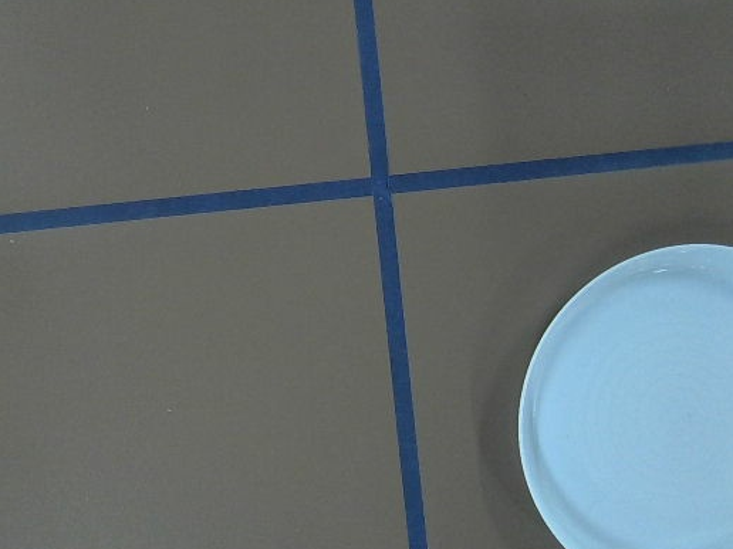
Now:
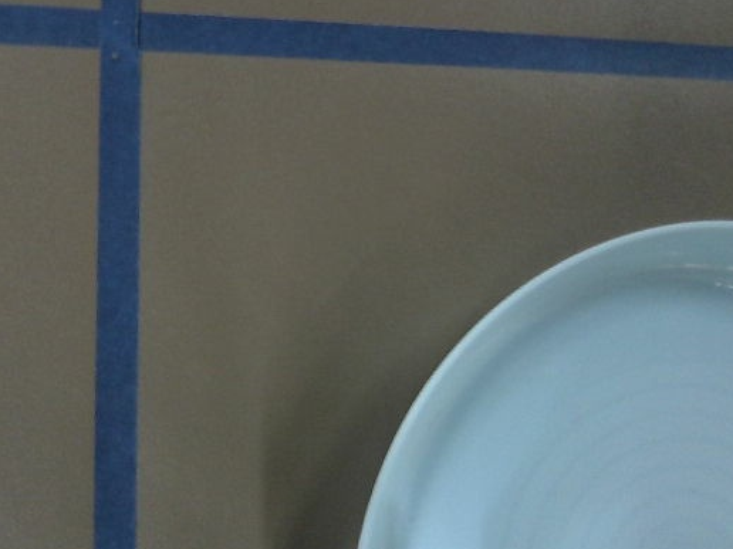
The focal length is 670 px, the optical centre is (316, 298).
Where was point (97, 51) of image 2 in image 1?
[371, 197]
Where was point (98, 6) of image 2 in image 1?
[369, 175]
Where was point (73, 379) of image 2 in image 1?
[376, 353]
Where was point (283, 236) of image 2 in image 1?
[468, 273]
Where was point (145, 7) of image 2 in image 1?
[391, 173]
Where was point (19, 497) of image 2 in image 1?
[357, 410]
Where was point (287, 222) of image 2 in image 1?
[470, 266]
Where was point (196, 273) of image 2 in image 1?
[428, 296]
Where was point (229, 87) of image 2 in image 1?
[435, 203]
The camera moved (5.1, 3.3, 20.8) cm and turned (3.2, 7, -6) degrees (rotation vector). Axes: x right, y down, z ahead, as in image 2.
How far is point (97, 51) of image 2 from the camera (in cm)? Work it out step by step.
In image 1: (371, 197)
Lens distortion: small
Corrected for the turn = (371, 197) rotated by (-3.2, -7, 6) degrees = (297, 237)
Disparity in x = 297 - 97 = 200 px
Pixels from centre = 297 - 316 = -19 px
Depth = (focal length * move right - pixels from centre * move ahead) / disparity = (670 * 5.1 - (-19) * 20.8) / 200 = (3417 - (-395.2)) / 200 = 3812.2 / 200 = 19.1 cm
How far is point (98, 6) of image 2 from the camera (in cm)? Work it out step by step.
In image 1: (369, 175)
Lens distortion: small
Corrected for the turn = (369, 175) rotated by (-3.2, -7, 6) degrees = (298, 216)
Disparity in y = 216 - 6 = 210 px
Pixels from centre = 216 - 298 = -82 px
Depth = (focal length * move down - pixels from centre * move ahead) / disparity = (670 * 3.3 - (-82) * 20.8) / 210 = (2211 - (-1705.6)) / 210 = 3916.6 / 210 = 18.7 cm
